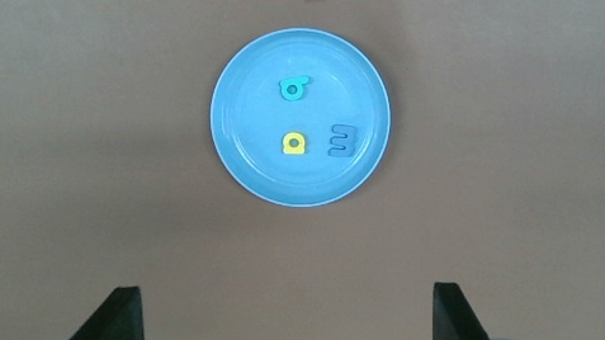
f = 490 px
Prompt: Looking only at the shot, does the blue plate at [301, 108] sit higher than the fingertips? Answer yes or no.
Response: Yes

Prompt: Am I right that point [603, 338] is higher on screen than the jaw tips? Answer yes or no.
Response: No

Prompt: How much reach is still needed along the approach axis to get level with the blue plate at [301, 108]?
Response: 0.398 m

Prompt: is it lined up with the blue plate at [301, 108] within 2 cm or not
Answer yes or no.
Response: No

